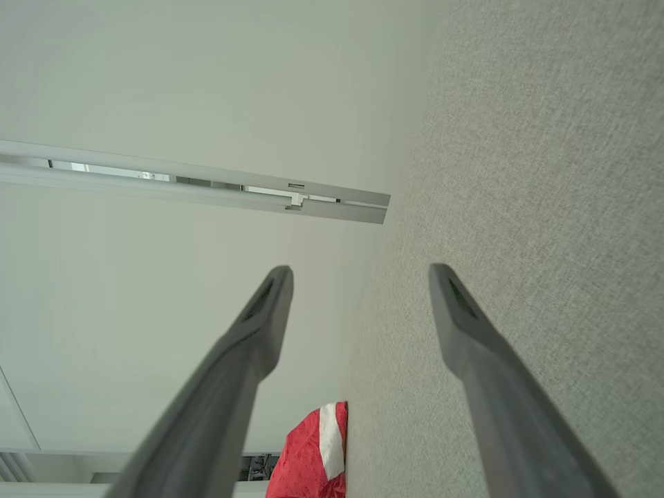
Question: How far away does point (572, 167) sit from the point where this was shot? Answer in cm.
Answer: 15.8 cm

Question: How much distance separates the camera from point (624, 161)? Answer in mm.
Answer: 134 mm

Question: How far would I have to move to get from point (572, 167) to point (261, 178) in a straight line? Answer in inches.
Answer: 25.9 in

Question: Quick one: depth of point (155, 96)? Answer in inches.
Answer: 25.9 in

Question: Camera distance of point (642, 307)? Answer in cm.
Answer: 12.3 cm

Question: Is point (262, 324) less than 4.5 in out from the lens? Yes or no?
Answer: yes

